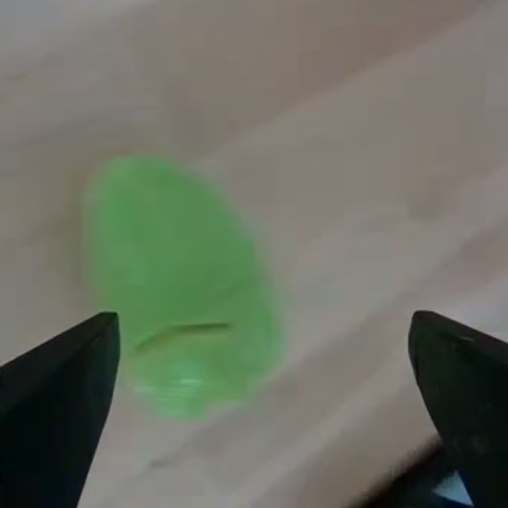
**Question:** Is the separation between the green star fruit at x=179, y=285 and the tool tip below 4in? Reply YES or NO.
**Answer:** YES

